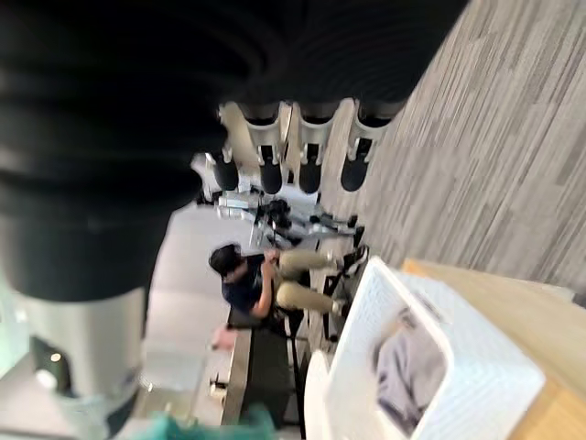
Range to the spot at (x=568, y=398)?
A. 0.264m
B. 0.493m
A
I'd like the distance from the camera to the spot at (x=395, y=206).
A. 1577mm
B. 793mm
A
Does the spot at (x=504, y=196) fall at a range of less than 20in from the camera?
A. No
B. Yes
A
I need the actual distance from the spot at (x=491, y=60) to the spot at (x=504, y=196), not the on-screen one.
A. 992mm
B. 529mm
B
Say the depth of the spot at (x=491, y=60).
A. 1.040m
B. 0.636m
A
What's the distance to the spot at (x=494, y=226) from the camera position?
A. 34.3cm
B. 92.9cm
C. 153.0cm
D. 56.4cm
B
